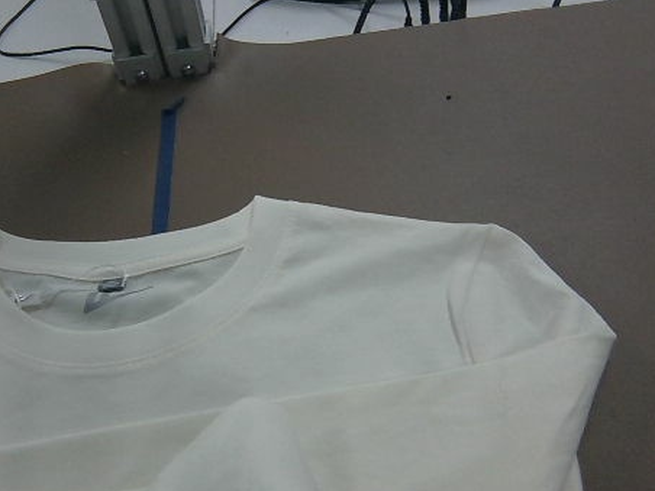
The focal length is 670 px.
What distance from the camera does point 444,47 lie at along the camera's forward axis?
47.9cm

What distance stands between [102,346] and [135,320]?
0.02 m

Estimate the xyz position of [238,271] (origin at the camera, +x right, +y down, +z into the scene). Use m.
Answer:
(-0.050, 0.015, 0.375)

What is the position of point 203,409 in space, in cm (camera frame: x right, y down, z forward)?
(-6.1, 8.1, 32.6)

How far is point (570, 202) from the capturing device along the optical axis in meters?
0.39

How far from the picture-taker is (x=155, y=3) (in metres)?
0.42

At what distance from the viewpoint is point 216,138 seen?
440 mm

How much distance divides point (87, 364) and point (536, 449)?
0.22 m

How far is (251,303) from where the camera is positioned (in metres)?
0.36

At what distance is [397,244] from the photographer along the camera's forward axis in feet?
1.25

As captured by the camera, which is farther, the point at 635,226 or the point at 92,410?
the point at 635,226

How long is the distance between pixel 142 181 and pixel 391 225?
0.525 ft

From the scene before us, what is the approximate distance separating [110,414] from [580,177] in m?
0.29

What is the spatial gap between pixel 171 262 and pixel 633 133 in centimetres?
28.4

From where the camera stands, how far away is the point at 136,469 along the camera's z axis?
30.7 centimetres

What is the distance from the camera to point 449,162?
1.359 ft

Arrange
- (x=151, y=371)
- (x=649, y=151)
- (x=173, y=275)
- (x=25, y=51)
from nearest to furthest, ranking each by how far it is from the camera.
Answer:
(x=151, y=371) → (x=173, y=275) → (x=649, y=151) → (x=25, y=51)

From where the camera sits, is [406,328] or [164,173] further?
[164,173]

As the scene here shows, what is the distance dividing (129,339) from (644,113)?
1.093 ft

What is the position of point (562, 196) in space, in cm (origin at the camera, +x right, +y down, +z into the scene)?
(13.3, -2.8, 39.3)

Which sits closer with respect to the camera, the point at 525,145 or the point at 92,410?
the point at 92,410

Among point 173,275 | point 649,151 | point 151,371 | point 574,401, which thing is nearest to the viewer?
point 574,401

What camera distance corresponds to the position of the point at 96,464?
0.31 metres
